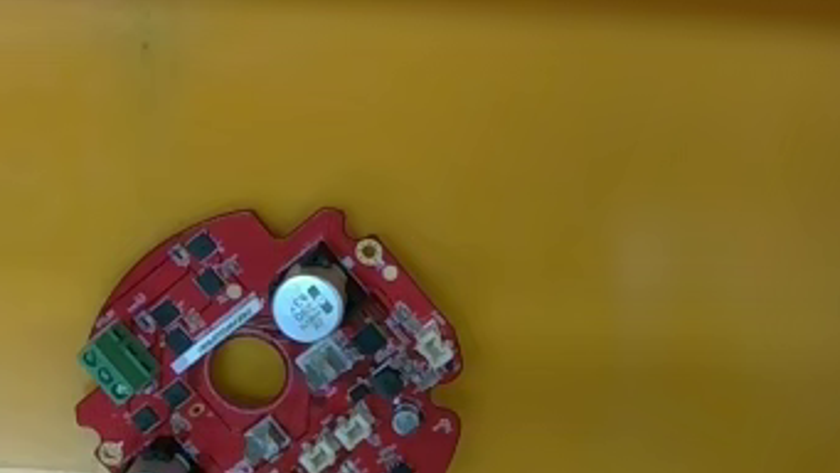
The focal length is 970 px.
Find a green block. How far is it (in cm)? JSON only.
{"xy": [114, 360], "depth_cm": 23.3}
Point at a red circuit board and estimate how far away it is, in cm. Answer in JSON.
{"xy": [380, 375], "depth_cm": 23.1}
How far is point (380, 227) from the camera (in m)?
0.23
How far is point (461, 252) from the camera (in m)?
0.23
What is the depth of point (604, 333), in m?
0.24
